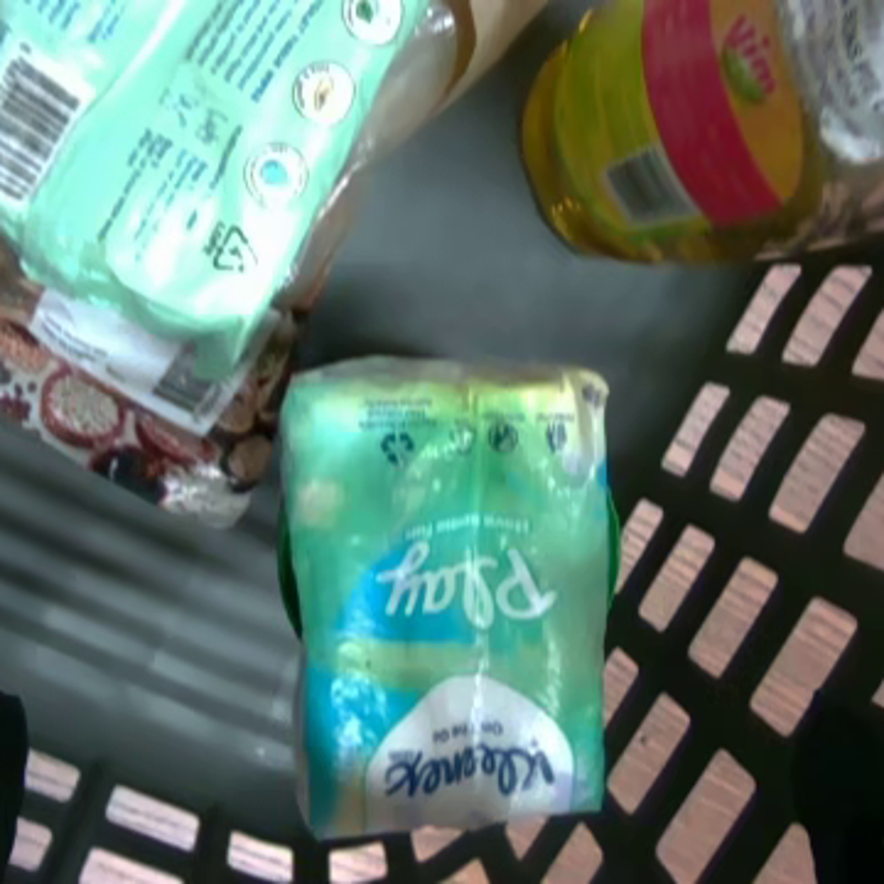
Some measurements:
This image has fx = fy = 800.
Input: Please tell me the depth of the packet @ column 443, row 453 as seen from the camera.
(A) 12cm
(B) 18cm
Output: (A)
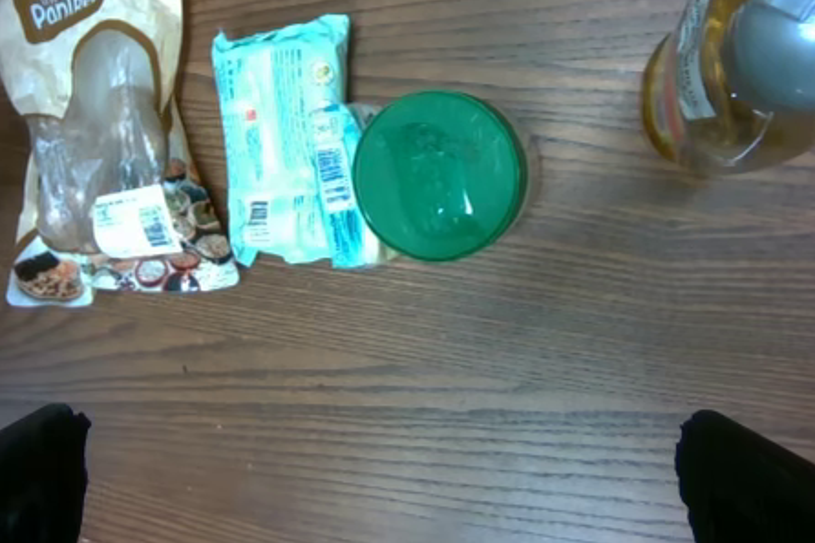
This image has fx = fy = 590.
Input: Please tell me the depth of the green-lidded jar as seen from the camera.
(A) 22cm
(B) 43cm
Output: (A)
